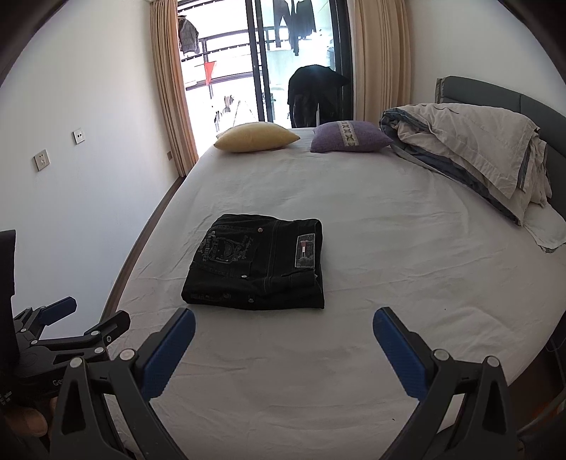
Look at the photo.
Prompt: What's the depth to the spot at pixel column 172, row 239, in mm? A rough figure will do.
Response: 509mm

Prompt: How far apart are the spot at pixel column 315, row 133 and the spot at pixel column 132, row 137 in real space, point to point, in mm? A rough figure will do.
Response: 1477mm

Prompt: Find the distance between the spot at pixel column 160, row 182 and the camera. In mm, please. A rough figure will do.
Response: 1883mm

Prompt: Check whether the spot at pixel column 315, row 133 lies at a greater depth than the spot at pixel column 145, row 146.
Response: No

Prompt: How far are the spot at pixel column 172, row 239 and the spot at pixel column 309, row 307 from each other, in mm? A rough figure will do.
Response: 386mm

